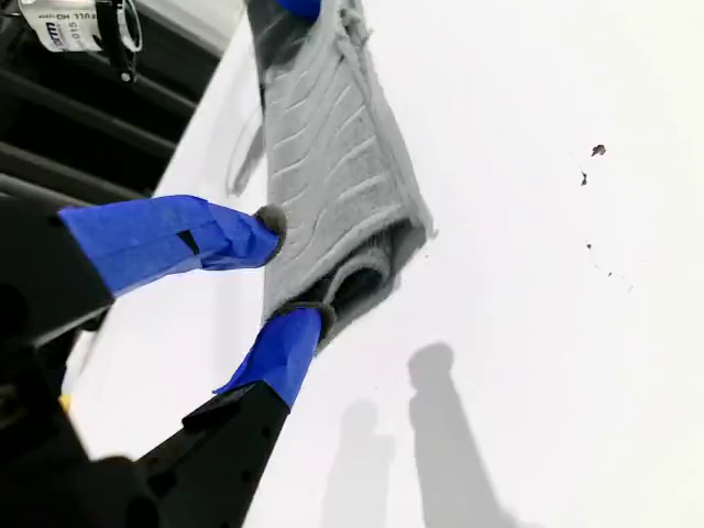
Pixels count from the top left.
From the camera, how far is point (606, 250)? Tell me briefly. I'd estimate 11.3 cm.
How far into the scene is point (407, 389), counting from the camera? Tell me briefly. It's 15.6 cm away.
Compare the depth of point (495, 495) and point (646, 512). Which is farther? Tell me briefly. Point (495, 495) lies farther out.
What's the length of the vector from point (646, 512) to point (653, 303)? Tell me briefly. Roughly 4.0 cm.
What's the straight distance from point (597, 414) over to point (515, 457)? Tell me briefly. Around 2.3 cm.
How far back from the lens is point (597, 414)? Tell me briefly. I'd say 10.6 cm.
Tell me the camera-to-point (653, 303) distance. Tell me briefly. It's roughly 10.2 cm from the lens.
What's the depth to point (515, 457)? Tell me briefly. It's 11.9 cm away.
